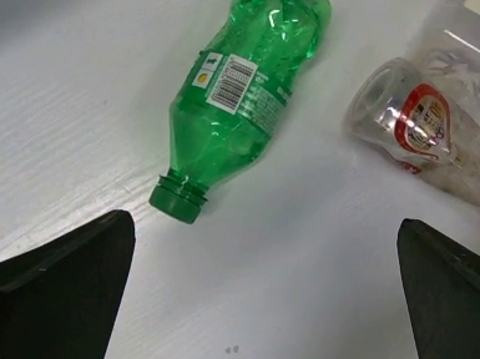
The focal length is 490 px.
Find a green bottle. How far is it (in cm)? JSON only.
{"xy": [246, 92], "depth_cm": 26.9}
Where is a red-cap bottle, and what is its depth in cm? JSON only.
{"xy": [445, 142], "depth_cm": 29.0}
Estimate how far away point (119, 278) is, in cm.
13.9
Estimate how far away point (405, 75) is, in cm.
29.3
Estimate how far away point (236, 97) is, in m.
0.27
